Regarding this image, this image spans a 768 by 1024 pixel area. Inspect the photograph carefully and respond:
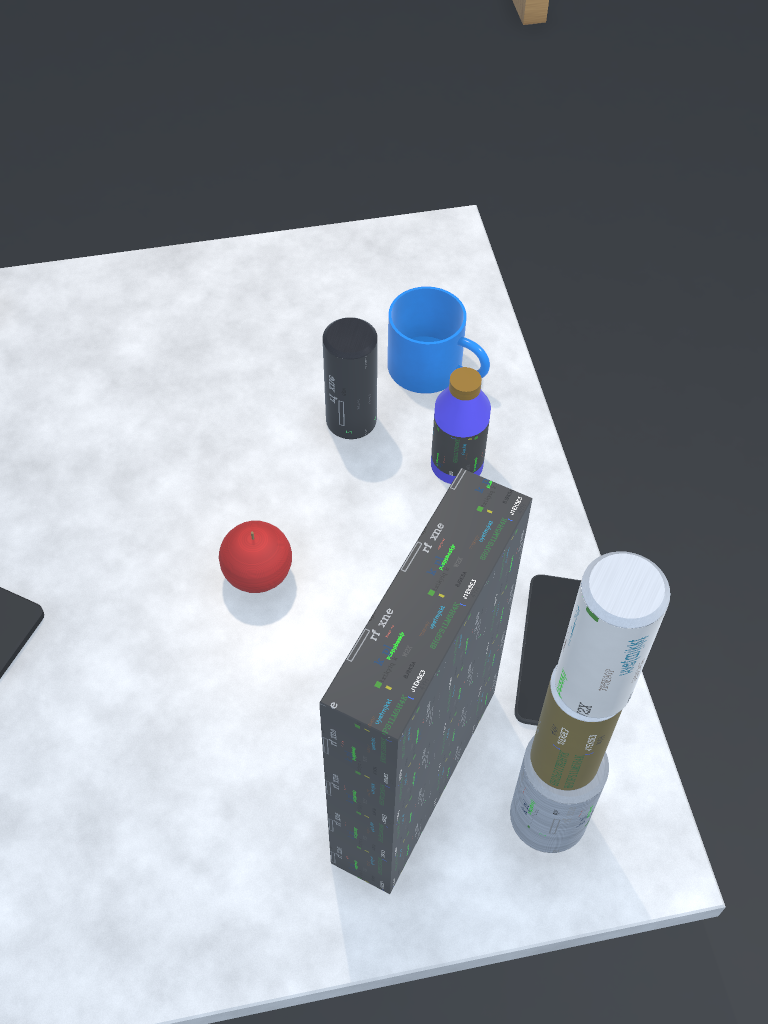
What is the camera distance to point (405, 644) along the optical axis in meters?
0.801

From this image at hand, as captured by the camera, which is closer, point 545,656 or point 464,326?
point 545,656

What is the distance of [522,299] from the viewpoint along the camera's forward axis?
230.3 centimetres

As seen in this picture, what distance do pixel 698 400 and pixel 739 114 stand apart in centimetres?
79.8

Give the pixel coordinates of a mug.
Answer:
(428, 324)

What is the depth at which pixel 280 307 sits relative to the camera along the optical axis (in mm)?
1388

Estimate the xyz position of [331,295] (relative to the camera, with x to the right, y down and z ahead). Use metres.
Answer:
(-0.059, -0.244, 1.399)

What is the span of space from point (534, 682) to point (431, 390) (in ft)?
1.162

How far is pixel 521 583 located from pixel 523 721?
146 mm

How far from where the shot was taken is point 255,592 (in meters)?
1.158

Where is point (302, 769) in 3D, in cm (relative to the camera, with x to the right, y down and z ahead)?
(-7.1, 22.5, 108.3)

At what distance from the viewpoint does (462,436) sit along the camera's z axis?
1.188 meters

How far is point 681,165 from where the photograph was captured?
251.5 cm

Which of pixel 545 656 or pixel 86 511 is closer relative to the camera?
pixel 545 656

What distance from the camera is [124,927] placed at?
1.006 m

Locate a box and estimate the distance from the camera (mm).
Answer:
[420, 678], 787 mm

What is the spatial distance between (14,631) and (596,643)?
0.611 metres

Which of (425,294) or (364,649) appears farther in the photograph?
(425,294)

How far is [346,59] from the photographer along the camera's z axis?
269.4 centimetres
